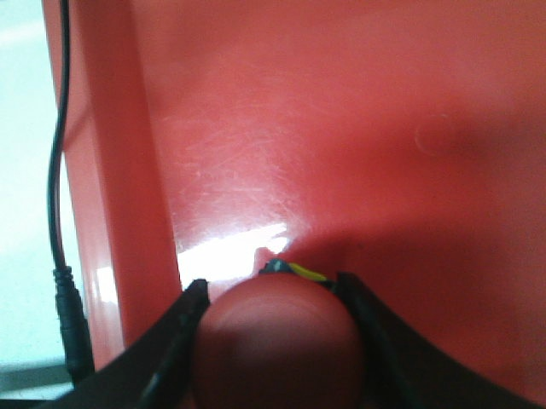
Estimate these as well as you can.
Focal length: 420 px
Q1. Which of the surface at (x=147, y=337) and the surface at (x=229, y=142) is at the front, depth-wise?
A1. surface at (x=147, y=337)

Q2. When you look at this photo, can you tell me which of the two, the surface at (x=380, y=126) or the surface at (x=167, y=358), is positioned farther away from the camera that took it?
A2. surface at (x=380, y=126)

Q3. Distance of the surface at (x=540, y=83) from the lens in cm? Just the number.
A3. 16.5

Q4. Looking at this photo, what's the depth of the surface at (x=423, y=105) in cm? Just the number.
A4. 17.0

